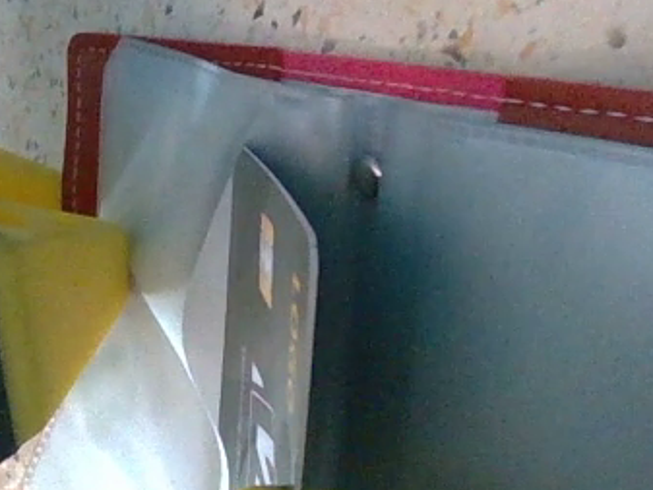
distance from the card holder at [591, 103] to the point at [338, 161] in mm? About 35 mm, straight-line.
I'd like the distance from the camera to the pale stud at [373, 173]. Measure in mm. 102 mm or so.
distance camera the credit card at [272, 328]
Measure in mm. I'd say 104 mm.
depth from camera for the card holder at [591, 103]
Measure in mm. About 85 mm from the camera.
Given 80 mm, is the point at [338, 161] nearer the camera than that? no
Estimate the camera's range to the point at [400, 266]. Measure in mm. 101 mm.
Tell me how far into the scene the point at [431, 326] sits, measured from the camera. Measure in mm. Maybe 98 mm.
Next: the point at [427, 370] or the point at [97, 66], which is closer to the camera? The point at [427, 370] is closer.
